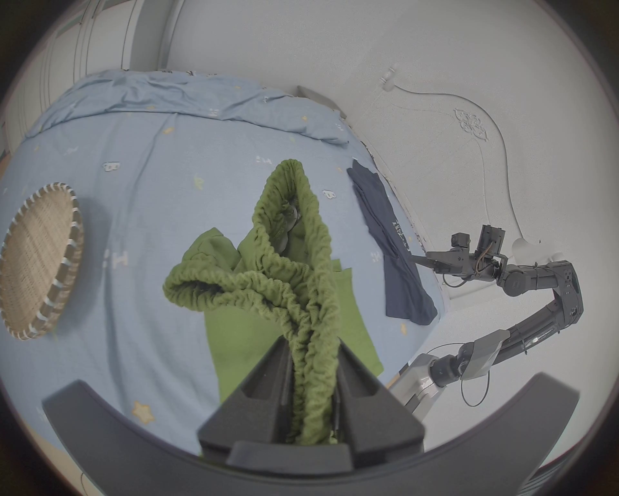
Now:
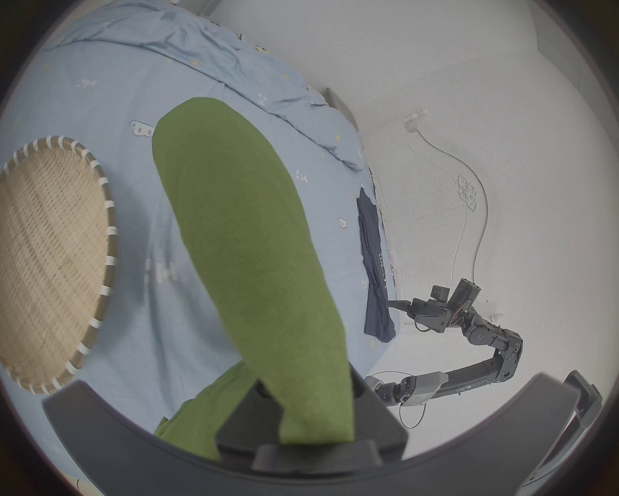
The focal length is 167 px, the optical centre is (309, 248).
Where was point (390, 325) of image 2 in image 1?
[427, 301]
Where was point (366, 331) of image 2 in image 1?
[389, 314]
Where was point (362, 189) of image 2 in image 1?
[354, 161]
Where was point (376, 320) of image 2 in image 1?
[403, 298]
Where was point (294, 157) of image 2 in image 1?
[253, 146]
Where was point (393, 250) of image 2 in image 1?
[414, 216]
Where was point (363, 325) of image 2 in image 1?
[384, 307]
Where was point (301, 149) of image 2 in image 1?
[262, 138]
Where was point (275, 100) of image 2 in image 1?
[225, 107]
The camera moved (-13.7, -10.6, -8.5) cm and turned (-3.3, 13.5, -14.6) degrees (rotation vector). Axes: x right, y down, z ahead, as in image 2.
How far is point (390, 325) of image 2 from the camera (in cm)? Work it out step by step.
In image 1: (427, 301)
Lens distortion: too large to triangulate
Depth by eye ≈ 66.2 cm
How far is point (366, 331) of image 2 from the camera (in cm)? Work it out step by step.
In image 1: (389, 314)
Lens distortion: too large to triangulate
Depth by eye ≈ 55.2 cm
